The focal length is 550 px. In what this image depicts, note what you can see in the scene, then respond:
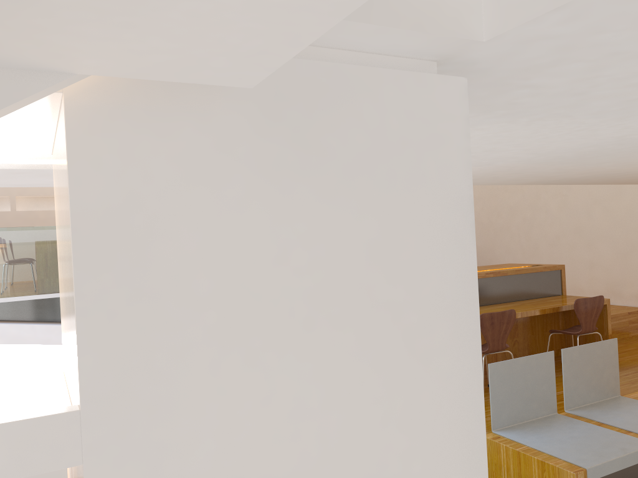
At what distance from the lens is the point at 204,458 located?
1.76 feet

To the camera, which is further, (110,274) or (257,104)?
(257,104)

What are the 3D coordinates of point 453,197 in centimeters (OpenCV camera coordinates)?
(17, -5, 69)

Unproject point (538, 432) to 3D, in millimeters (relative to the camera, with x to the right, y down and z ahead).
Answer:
(1047, 928, 2641)

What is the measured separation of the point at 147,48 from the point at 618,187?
7.32 meters

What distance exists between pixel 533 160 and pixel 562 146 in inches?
11.9

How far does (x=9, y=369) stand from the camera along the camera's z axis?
946 centimetres

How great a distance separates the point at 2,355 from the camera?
942 cm

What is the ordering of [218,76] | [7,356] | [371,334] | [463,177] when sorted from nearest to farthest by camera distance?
[218,76] < [371,334] < [463,177] < [7,356]

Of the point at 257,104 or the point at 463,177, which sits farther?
the point at 463,177

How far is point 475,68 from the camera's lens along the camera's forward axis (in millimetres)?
764

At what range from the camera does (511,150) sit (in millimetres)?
1596

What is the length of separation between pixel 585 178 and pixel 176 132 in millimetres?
2594

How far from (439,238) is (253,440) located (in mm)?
319

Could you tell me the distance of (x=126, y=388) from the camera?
1.66ft

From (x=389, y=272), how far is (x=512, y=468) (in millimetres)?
2255

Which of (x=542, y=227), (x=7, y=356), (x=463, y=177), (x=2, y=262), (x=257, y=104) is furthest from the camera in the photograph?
(x=7, y=356)

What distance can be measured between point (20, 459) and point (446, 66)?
66 cm

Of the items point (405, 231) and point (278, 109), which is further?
point (405, 231)

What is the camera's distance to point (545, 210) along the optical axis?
25.1ft

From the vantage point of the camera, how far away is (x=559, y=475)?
2.27 m

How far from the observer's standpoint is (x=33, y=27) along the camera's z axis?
351mm

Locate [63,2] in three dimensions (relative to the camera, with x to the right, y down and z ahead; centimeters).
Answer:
(-15, -14, 32)
